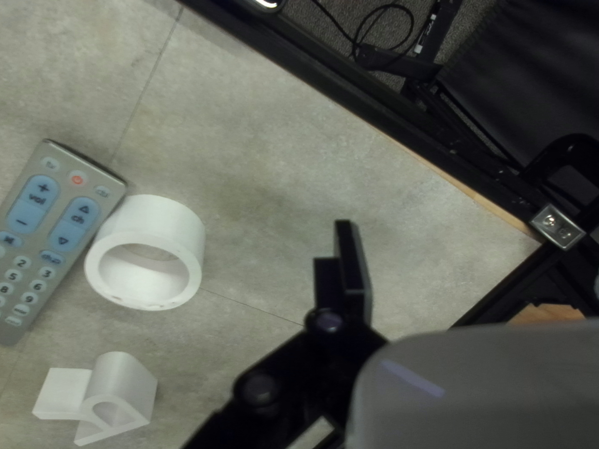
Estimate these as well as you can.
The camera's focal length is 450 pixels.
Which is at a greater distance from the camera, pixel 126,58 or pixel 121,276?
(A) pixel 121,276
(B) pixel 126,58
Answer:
(A)
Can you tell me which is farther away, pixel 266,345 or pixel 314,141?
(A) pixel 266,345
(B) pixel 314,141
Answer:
(A)
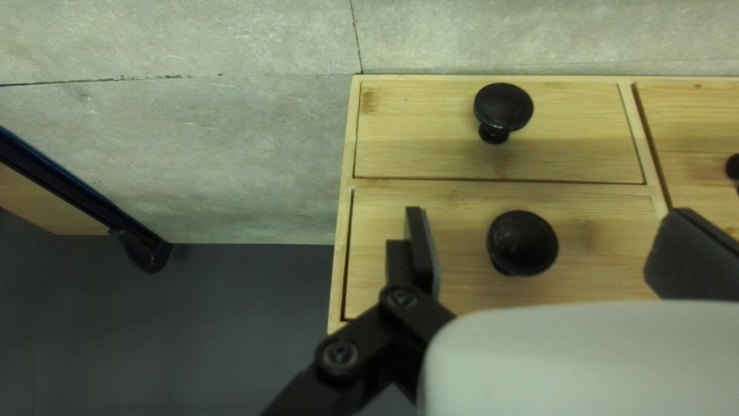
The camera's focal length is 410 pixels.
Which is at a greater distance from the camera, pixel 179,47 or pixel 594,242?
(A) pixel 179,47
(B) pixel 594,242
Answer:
(A)
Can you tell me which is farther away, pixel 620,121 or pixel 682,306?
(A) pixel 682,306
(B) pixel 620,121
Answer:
(B)
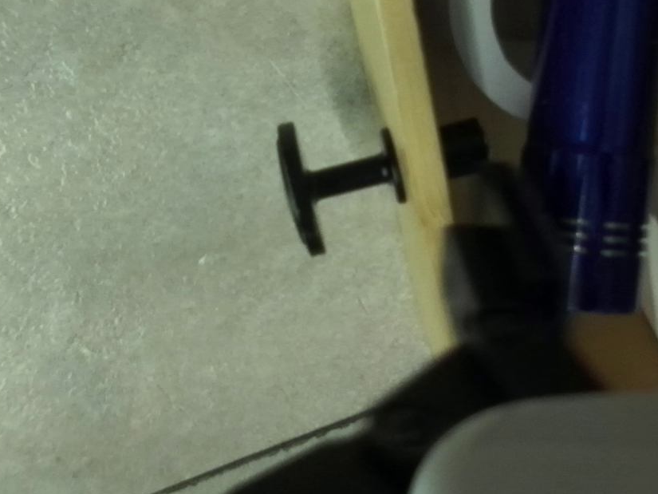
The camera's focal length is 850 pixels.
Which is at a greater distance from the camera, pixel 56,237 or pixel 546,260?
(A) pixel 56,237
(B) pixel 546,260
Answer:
(A)
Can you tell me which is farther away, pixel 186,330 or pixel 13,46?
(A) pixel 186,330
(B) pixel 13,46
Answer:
(A)
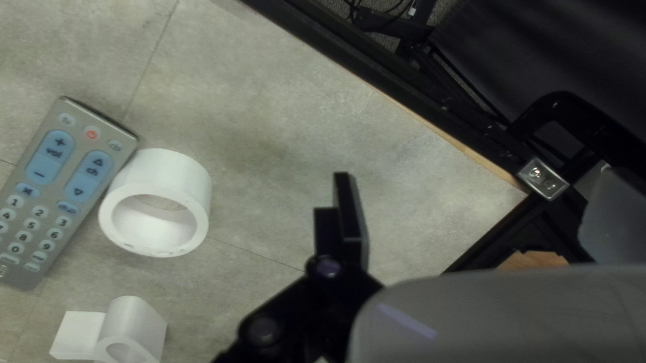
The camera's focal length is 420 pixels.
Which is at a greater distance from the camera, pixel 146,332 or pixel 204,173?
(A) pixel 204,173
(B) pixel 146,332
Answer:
(B)
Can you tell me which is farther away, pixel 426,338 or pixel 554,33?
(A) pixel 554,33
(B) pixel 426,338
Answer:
(A)
